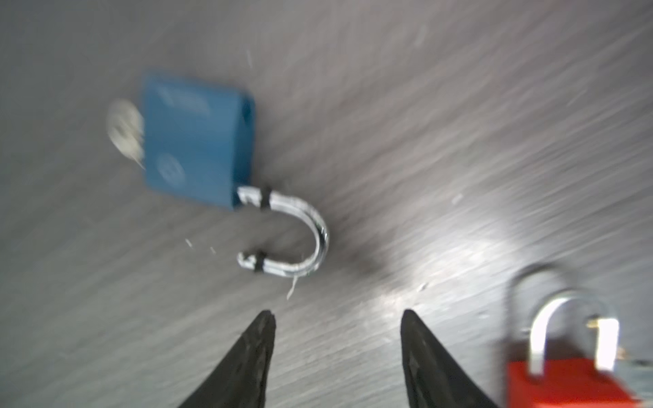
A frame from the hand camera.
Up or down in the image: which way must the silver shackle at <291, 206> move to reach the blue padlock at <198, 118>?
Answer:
up
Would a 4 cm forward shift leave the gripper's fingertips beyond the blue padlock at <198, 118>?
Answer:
Yes
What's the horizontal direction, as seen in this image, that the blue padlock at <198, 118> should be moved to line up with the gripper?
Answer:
right
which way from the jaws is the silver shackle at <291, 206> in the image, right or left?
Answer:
left
